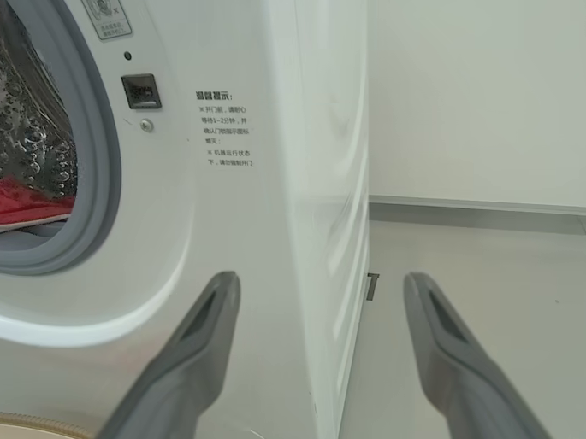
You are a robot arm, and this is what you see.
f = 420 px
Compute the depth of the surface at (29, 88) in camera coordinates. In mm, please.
573 mm

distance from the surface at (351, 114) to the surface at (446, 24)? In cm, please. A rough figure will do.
37 cm

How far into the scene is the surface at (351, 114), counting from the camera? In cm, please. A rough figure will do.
46 cm

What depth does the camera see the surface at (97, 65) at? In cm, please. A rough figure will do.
26 cm

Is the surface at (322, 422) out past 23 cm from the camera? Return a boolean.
true

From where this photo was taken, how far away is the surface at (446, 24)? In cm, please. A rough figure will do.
70 cm

